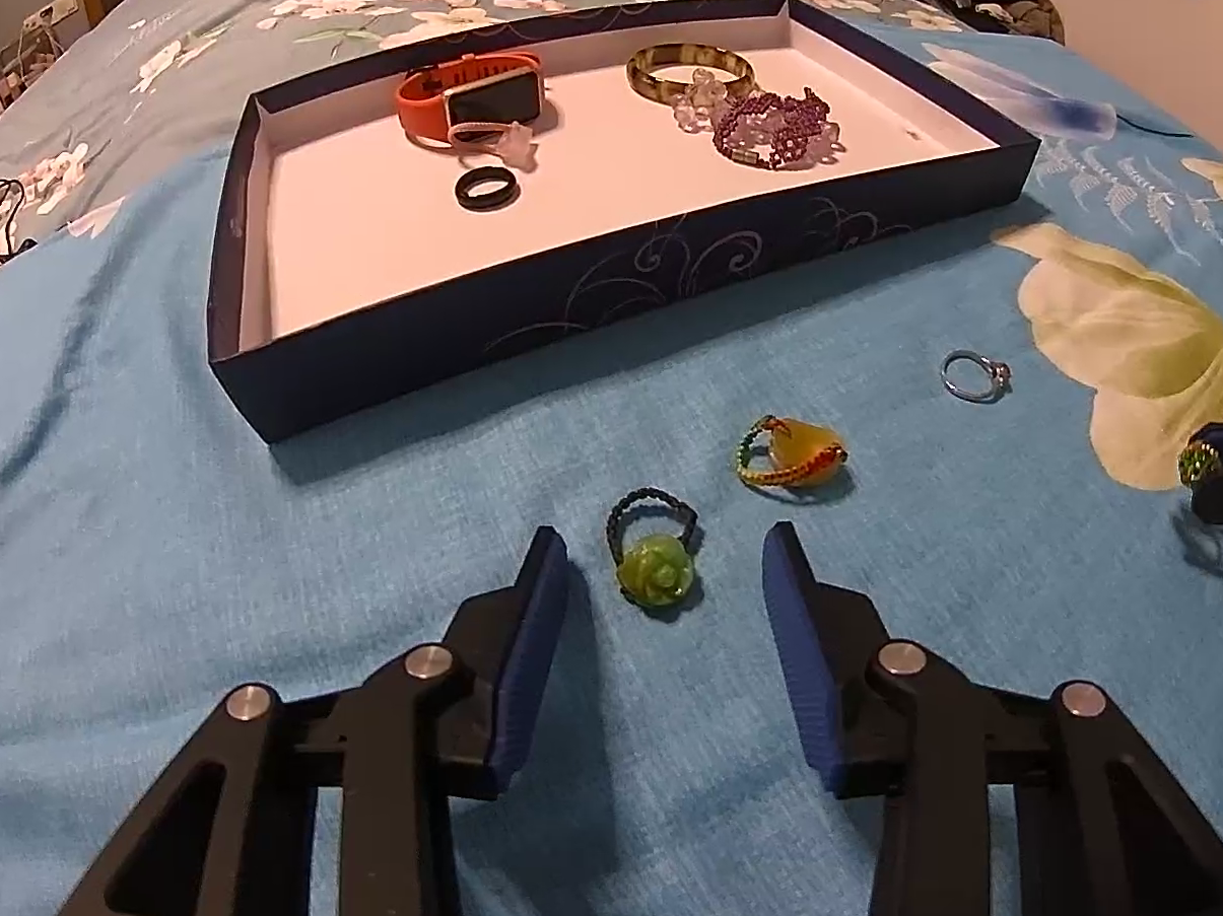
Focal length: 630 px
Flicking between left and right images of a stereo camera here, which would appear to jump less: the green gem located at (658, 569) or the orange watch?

The orange watch

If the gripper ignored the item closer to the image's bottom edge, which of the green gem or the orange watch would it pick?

The orange watch

